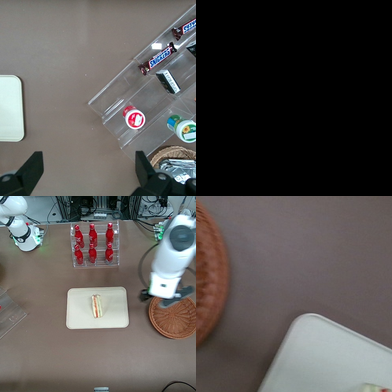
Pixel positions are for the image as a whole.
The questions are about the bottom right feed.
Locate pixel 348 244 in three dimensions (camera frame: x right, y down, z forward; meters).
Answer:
(0.086, -0.080, 0.519)

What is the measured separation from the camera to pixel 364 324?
20.95 inches

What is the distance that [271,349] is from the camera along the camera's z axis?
0.515 metres

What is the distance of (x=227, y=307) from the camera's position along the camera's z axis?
1.638 ft

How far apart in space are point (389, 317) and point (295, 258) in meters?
0.184

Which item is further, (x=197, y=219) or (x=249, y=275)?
(x=249, y=275)

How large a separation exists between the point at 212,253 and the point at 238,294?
0.083 metres

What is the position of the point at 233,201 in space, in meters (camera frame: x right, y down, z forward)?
(-0.098, -0.150, 0.489)

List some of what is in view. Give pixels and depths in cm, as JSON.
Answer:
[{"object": "tray", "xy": [318, 375], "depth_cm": 52.6}]

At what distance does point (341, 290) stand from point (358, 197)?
0.501 ft

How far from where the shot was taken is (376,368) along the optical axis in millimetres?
538

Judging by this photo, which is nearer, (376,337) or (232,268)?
(232,268)

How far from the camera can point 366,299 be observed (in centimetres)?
53.0

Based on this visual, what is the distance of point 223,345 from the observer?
50.3cm

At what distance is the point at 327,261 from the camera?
1.695 feet

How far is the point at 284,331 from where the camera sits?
0.515m

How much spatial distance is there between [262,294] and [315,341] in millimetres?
119

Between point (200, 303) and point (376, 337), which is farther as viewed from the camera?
point (376, 337)
